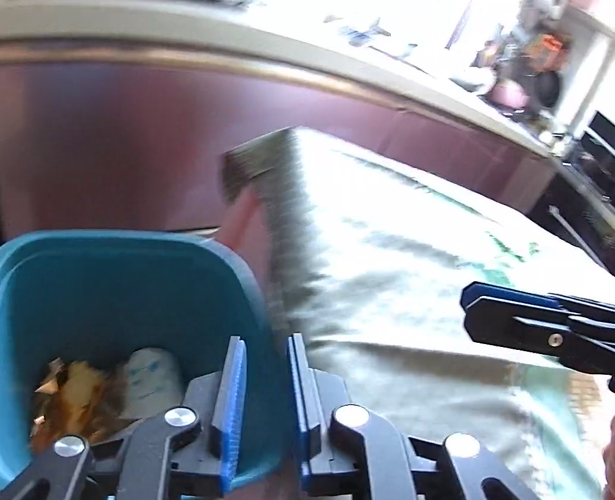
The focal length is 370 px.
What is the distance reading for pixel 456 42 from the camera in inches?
65.06

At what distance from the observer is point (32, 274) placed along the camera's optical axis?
0.21 metres

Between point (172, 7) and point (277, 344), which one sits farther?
point (172, 7)

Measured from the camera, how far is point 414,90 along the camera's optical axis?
679 mm

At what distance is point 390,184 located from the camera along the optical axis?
0.37 metres

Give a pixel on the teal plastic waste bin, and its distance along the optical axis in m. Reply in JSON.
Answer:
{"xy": [96, 298], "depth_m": 0.256}

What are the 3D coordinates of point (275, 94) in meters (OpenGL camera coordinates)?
(-0.044, 0.235, -0.514)

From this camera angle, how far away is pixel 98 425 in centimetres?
26.0

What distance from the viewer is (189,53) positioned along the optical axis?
39.3cm

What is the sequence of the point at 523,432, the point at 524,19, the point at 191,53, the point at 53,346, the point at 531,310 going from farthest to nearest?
the point at 524,19 > the point at 191,53 > the point at 53,346 > the point at 523,432 > the point at 531,310

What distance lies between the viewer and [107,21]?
0.30 meters

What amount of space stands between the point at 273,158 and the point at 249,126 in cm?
18.7

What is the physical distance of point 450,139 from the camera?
0.90m

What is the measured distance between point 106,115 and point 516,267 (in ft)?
1.73

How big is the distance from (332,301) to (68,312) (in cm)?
21.3

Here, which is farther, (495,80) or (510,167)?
(495,80)

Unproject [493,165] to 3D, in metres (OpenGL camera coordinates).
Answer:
(0.701, 0.312, -1.214)

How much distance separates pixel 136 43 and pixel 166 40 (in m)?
0.04
